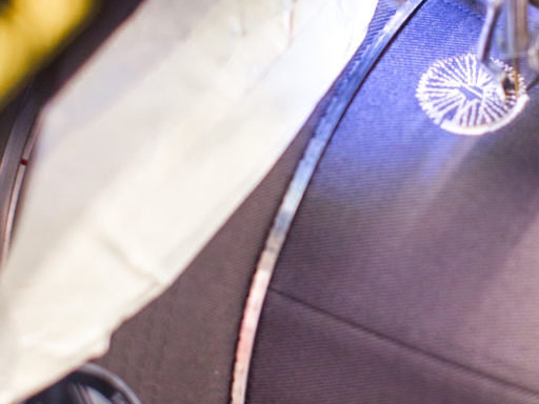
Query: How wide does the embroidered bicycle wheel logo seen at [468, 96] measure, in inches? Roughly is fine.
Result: about 1in
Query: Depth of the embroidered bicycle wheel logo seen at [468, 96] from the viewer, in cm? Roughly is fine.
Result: about 42cm
